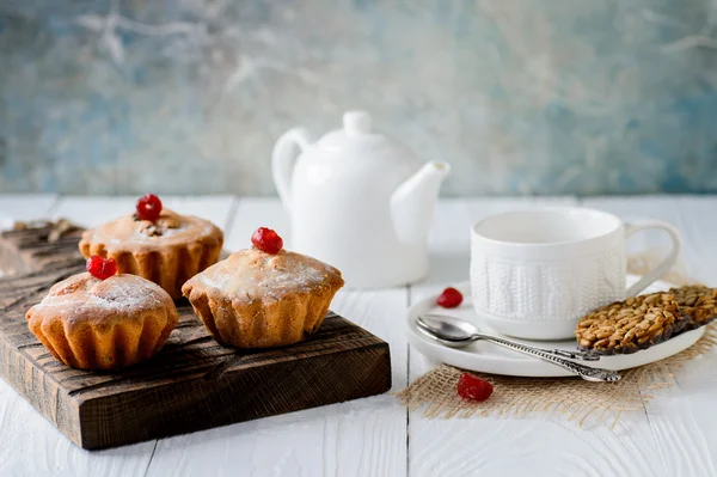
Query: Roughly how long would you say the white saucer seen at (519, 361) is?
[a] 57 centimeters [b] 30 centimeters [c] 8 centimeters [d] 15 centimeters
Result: [d]
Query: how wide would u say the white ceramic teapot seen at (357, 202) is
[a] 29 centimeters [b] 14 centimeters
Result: [b]
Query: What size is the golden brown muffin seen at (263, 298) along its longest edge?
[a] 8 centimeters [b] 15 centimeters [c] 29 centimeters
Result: [a]
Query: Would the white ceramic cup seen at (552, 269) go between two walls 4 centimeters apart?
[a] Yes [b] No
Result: [b]
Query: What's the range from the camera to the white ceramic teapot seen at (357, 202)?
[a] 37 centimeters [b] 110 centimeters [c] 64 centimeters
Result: [b]
